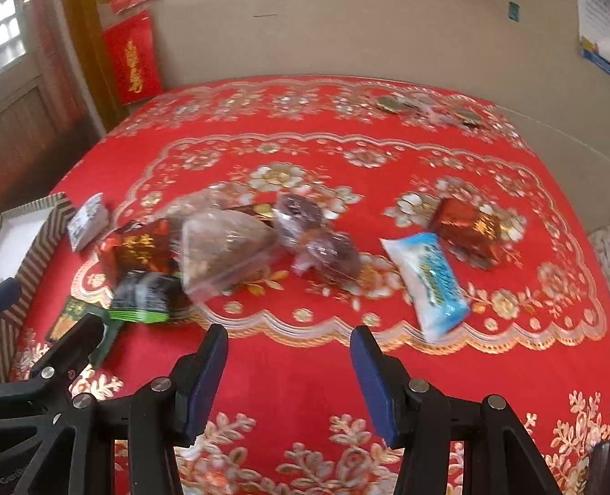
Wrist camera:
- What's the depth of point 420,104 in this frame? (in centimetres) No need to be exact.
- 41 cm
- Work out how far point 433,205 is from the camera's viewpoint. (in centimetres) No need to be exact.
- 26 cm
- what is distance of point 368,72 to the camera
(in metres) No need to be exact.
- 0.53 m
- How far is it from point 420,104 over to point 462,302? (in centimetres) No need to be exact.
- 39 cm
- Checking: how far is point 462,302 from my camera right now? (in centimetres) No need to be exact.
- 17 cm
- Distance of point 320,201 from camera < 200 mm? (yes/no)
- no
